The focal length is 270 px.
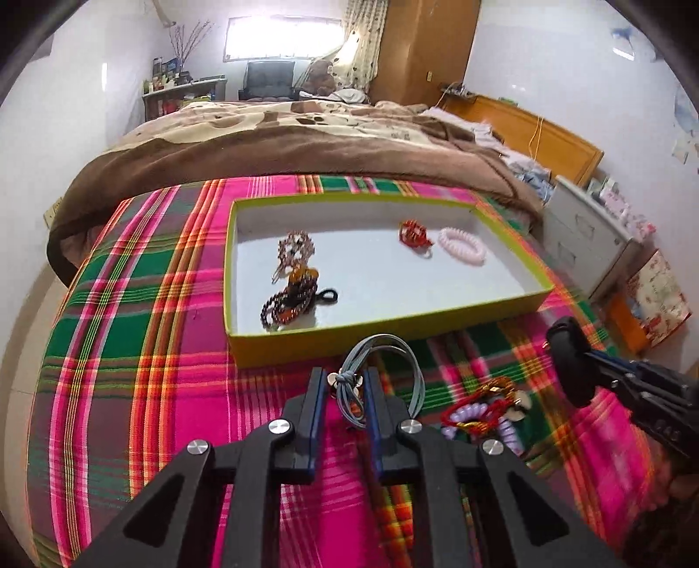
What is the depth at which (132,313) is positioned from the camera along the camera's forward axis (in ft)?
0.51

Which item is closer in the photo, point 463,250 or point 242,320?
point 242,320

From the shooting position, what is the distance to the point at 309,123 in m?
0.81

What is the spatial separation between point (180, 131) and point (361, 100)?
2.12 meters

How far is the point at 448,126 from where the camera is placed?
109.9cm

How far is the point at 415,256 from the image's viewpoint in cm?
24.5

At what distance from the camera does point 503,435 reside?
128 mm

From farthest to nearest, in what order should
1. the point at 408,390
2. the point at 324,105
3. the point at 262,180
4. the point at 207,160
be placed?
the point at 324,105
the point at 207,160
the point at 262,180
the point at 408,390

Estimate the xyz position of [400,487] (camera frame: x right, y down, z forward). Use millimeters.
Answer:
(28, 94, 114)

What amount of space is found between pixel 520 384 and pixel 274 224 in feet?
0.82

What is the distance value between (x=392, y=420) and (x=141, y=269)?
0.758ft

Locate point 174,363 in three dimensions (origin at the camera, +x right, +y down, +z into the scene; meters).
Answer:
(-0.106, 0.036, 0.139)

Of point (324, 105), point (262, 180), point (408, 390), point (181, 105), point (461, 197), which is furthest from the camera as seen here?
point (181, 105)

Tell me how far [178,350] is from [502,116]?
206.5 centimetres

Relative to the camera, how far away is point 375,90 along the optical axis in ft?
6.61

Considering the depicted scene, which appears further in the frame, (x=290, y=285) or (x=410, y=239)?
(x=410, y=239)

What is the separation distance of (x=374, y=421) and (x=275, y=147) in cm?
70.7

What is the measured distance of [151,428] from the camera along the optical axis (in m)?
0.11

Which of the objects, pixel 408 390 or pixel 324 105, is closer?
pixel 408 390

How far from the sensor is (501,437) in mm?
129

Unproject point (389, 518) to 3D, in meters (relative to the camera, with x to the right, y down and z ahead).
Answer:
(0.021, 0.106, 0.102)

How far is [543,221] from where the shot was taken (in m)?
0.85

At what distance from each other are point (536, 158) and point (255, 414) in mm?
1757
